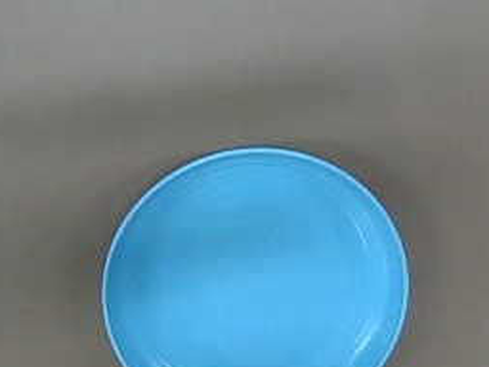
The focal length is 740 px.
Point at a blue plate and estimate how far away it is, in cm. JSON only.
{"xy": [256, 285], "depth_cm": 49.9}
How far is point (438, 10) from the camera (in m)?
0.465
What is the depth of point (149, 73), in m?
0.464
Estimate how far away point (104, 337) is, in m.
0.506
